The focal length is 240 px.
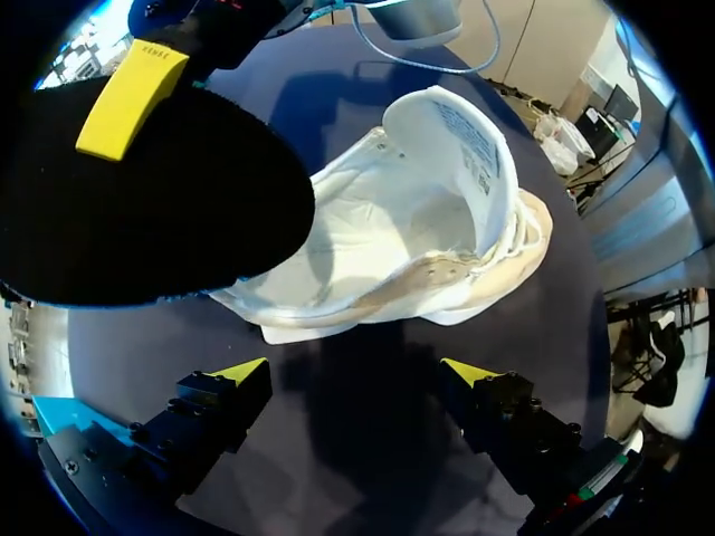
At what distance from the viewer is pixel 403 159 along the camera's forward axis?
0.407 feet

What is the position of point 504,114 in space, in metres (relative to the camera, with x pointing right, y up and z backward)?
(0.266, 0.284, -0.288)

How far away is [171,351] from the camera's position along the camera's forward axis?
0.187m

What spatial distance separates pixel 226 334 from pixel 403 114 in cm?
21.9

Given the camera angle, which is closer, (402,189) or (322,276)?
(402,189)

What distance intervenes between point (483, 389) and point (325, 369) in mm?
143

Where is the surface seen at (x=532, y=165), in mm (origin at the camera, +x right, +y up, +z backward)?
(262, 159, -251)

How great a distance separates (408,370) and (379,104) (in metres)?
0.344

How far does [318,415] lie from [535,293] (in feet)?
0.809

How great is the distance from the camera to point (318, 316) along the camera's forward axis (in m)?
0.115

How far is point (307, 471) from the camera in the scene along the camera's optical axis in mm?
156

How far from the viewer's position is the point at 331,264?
18.7cm

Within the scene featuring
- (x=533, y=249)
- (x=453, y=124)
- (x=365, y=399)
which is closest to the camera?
(x=453, y=124)

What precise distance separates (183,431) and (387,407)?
169mm

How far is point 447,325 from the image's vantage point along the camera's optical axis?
0.635 ft

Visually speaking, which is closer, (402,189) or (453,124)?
(453,124)

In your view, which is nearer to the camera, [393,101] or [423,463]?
[423,463]

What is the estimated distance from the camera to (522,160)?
253mm

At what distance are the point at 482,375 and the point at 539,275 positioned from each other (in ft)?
0.651

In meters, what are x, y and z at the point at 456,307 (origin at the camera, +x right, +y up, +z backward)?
(0.075, -0.026, -0.163)

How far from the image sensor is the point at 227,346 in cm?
19.0

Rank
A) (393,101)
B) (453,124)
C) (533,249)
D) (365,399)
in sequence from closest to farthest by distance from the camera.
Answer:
1. (453,124)
2. (533,249)
3. (365,399)
4. (393,101)

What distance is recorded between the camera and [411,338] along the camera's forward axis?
191mm
